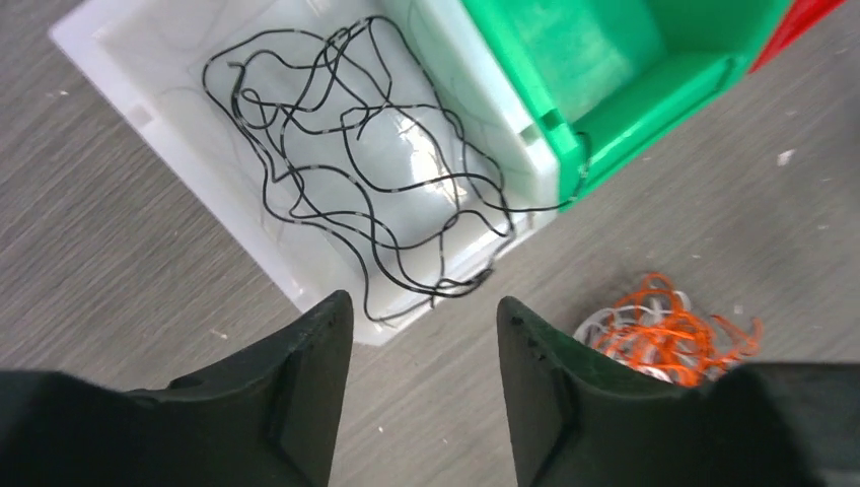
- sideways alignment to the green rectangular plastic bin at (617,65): Right by 0.11 m
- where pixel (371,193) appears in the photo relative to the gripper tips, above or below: Above
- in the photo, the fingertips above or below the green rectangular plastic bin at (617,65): Below
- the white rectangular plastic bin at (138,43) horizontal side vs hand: Left
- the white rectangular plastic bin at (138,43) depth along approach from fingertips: 0.07 m
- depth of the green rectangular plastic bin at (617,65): 0.25 m
